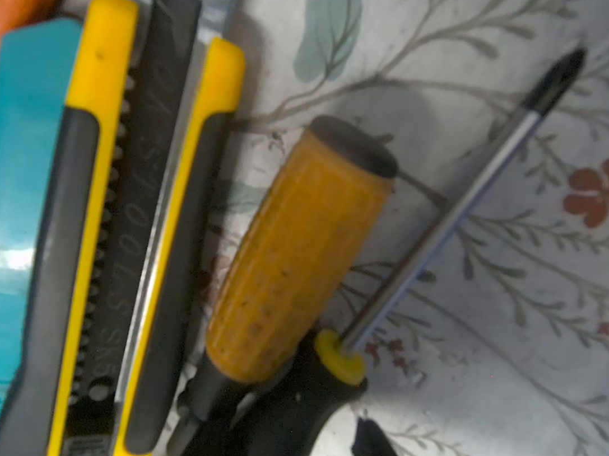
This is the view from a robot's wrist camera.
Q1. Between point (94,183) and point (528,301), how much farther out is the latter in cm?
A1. 2.2 centimeters.

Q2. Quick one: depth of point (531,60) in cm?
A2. 7.5 centimeters.

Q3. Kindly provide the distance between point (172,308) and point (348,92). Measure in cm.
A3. 6.0 centimeters.

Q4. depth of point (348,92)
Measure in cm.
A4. 8.0 centimeters.

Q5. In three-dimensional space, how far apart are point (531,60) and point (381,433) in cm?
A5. 8.0 centimeters.

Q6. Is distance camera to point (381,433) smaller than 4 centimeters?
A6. Nope.

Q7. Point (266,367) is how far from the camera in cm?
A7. 8.2 centimeters.

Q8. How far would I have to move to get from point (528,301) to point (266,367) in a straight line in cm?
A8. 6.3 centimeters.

